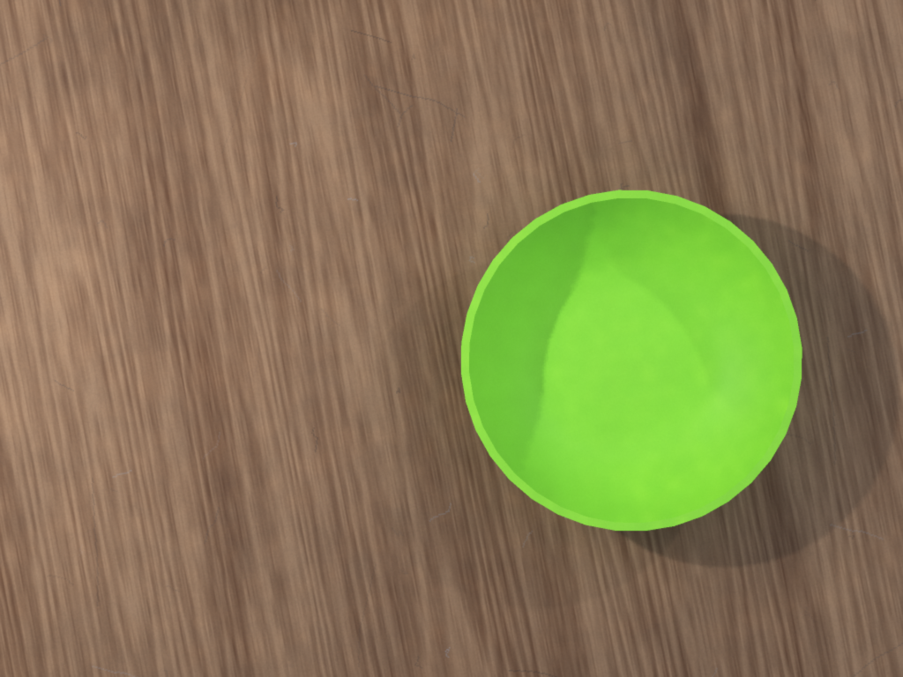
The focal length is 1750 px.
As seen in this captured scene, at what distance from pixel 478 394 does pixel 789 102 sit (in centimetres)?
17.0

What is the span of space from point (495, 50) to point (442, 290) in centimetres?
9.6

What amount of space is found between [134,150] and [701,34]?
0.227 metres

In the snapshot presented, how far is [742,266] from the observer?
0.661 m

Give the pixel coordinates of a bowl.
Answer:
[631,360]

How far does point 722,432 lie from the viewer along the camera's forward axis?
669 millimetres

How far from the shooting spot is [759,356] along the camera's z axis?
2.184 feet

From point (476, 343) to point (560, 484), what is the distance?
6.2 cm

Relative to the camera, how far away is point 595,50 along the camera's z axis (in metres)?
0.685

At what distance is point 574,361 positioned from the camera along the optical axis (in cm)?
67.7

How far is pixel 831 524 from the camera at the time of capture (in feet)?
2.228

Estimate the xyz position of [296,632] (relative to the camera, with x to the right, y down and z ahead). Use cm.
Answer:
(-6.0, 11.4, 67.7)

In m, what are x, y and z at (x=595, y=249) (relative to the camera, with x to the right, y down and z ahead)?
(0.055, -0.034, 0.672)

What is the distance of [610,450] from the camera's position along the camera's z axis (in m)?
0.675

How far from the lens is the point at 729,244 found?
2.158 feet
